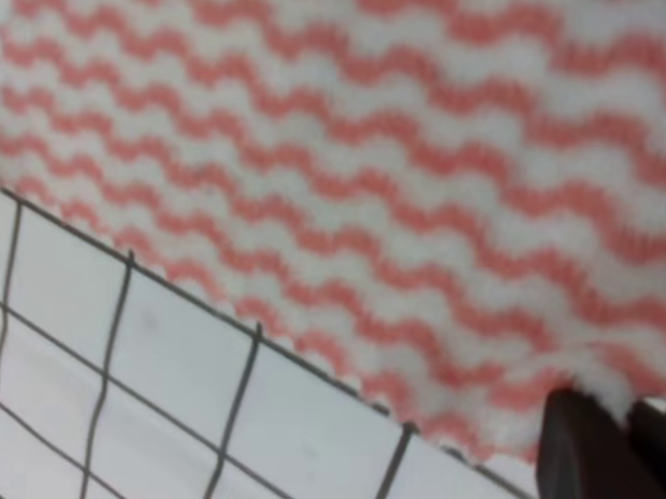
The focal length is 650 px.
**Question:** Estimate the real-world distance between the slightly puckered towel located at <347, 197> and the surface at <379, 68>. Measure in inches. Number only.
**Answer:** 1.2

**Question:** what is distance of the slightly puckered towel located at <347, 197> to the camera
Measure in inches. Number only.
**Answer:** 6.2

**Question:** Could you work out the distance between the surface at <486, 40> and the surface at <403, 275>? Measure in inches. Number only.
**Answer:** 2.1

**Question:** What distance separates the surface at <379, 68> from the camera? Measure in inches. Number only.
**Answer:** 5.8

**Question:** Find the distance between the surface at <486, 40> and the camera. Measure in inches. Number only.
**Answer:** 5.4

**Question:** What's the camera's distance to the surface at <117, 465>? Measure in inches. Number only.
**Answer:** 8.6

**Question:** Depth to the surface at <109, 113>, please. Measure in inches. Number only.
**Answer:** 7.4

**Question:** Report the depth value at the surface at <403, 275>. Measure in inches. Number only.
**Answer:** 6.0

